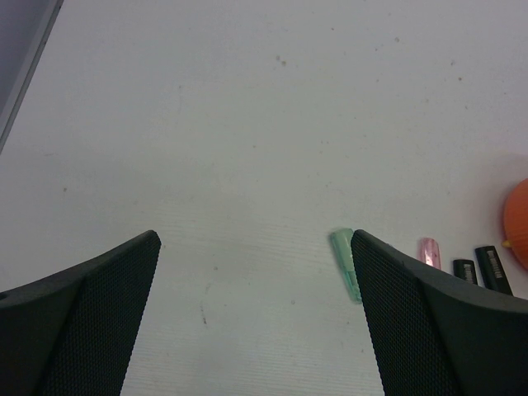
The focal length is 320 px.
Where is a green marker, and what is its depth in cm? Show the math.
Pixel: (340, 238)
Edge pixels: (340, 230), (349, 293)
Apparent size = √((349 - 340)² + (293 - 230)²) = 64 px
Physical size ≈ 7.2 cm
Distance from the camera = focal length × physical size / apparent size = 320 × 7.2 / 64 = 36.0 cm
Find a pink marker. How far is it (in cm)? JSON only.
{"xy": [430, 251], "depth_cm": 38.0}
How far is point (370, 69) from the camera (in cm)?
45.3
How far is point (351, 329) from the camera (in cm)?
35.4
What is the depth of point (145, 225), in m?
0.361
